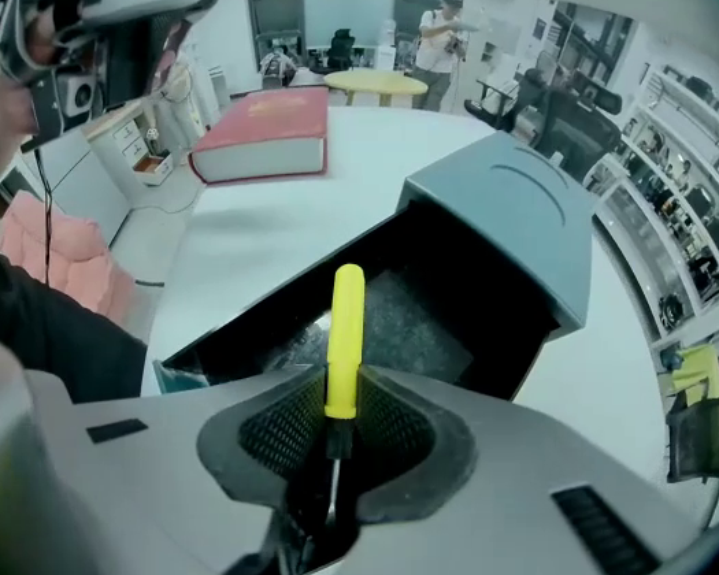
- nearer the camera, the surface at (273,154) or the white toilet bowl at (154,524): not in this picture
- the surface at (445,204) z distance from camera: 12.7cm
